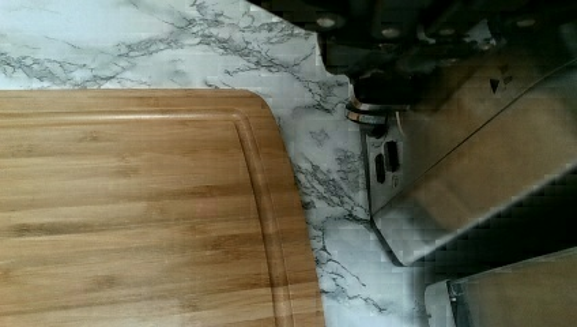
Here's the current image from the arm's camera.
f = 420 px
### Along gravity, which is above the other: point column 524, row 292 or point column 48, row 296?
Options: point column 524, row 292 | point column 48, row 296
point column 524, row 292

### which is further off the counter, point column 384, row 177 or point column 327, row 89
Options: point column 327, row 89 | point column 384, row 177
point column 384, row 177

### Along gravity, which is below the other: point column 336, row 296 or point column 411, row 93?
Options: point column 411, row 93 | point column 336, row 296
point column 336, row 296

